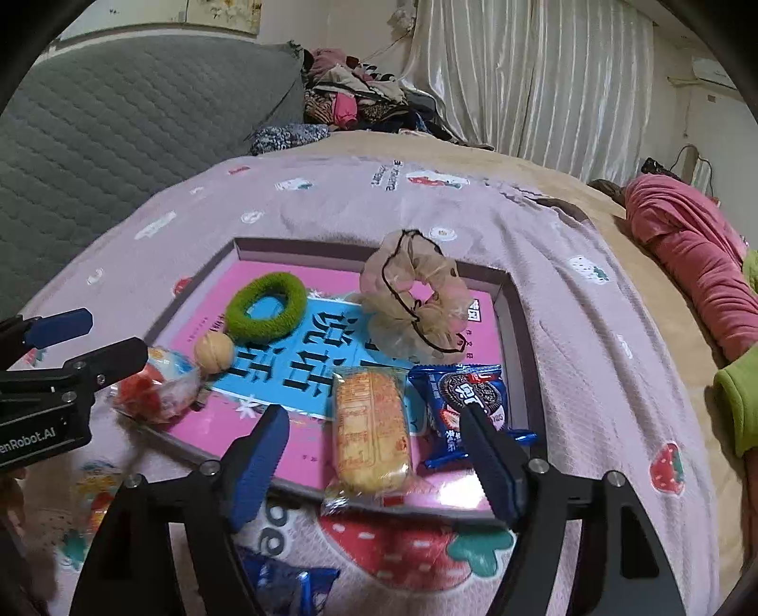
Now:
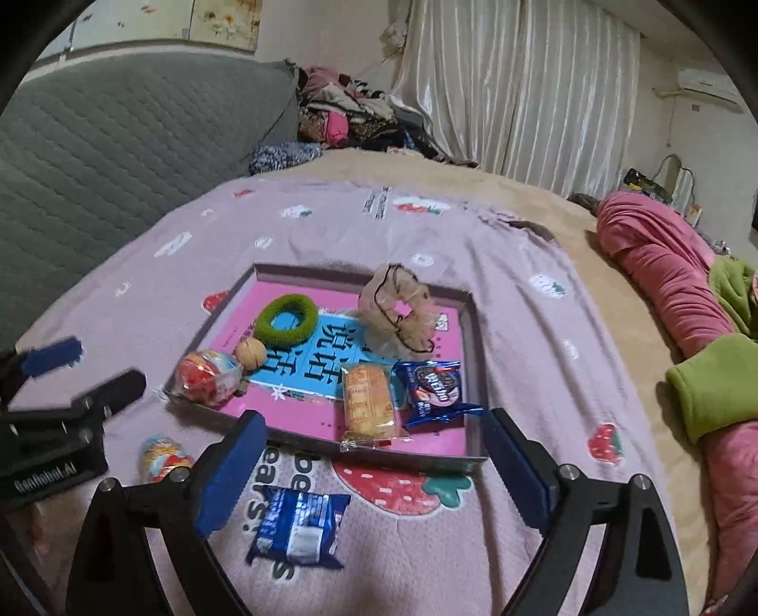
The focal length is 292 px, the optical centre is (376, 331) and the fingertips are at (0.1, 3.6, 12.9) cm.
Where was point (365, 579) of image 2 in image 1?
out of view
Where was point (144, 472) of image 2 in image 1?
[76, 508]
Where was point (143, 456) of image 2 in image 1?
[75, 489]
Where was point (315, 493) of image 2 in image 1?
[288, 563]
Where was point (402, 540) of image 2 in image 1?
out of view
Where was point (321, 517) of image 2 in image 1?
[293, 604]
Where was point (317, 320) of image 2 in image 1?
[305, 306]
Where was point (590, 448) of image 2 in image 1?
[653, 476]
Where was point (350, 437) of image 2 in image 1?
[338, 490]
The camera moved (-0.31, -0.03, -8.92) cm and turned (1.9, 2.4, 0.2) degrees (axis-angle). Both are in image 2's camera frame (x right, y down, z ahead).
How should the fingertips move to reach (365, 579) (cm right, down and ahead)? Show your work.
Match in image 1: out of view, so can't triangulate
Depth ≈ 14.8 cm
Right of the camera ≈ -0.7 cm
Down from the camera ≈ 17.3 cm
Offset = (right, down, depth) − fingertips = (-0.7, 17.3, 14.8) − (0.1, 3.6, 12.9) = (-0.8, 13.7, 1.9) cm
Between the fingers? no
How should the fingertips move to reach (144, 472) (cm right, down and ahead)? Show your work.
Match in image 1: (76, 508)
Lens distortion: too large to triangulate
Depth ≈ 15.1 cm
Right of the camera ≈ -17.9 cm
Down from the camera ≈ 10.9 cm
Offset = (right, down, depth) − fingertips = (-17.9, 10.9, 15.1) − (0.1, 3.6, 12.9) = (-18.0, 7.3, 2.2) cm
Between the fingers? no
